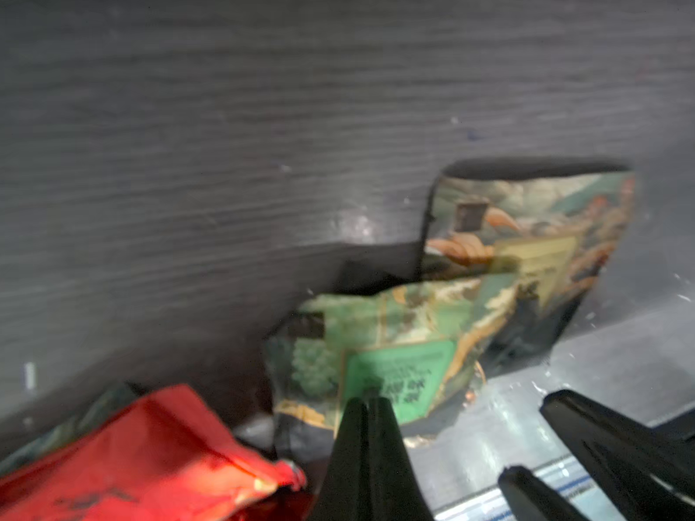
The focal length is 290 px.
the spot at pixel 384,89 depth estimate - 59 millimetres
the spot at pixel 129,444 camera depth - 71 millimetres
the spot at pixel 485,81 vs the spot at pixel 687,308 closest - The spot at pixel 485,81
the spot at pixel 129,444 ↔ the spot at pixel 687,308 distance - 253 millimetres
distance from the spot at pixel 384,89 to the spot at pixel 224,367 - 81 millimetres
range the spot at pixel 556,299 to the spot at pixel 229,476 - 121 millimetres
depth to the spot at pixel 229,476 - 85 millimetres
